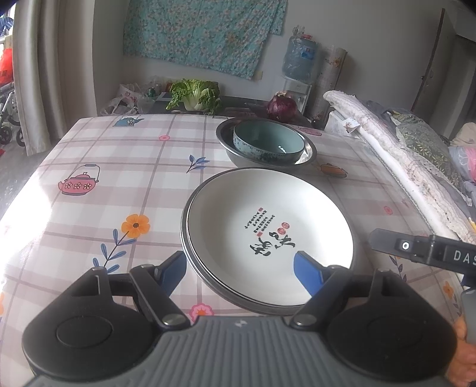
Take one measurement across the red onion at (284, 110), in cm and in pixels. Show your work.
Actual span ≈ 8.7 cm
Edge pixels: (268, 102), (294, 115)
Span in pixels = √((294 − 268)² + (115 − 102)²) = 29 px
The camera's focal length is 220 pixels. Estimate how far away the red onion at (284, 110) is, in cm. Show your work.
Depth = focal length × actual span / span in pixels = 220 × 8.7 / 29 = 66.0 cm
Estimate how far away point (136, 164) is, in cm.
32.1
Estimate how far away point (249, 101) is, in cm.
77.8
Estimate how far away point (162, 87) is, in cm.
177.1
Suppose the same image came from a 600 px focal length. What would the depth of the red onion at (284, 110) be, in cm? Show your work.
Depth = focal length × actual span / span in pixels = 600 × 8.7 / 29 = 180.0 cm
